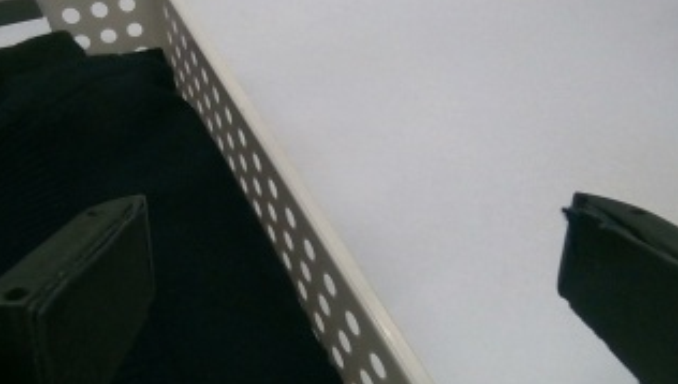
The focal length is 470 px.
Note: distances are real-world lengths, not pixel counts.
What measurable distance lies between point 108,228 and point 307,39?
30.1 centimetres

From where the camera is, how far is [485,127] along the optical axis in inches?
12.22

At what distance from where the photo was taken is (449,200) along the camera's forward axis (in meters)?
0.27

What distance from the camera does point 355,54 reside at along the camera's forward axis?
34.5 centimetres

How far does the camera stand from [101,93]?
22.1cm

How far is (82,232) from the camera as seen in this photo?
76 mm

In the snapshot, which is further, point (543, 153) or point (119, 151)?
point (543, 153)

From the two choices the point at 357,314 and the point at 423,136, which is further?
the point at 423,136

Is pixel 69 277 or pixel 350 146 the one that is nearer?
pixel 69 277

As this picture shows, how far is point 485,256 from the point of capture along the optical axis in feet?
0.82

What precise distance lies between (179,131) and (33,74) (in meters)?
0.08

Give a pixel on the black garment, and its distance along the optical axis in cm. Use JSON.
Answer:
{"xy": [22, 187], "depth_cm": 19.8}

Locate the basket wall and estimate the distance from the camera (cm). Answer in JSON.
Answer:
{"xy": [301, 228], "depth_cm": 16.3}

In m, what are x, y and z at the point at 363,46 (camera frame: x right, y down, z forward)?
(0.018, -0.111, 0.353)

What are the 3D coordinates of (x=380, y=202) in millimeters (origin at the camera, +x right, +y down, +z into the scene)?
(23, 6, 265)

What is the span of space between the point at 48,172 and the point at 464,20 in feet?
1.07

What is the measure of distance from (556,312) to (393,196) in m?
0.10

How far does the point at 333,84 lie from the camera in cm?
32.3

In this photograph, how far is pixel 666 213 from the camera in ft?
0.92
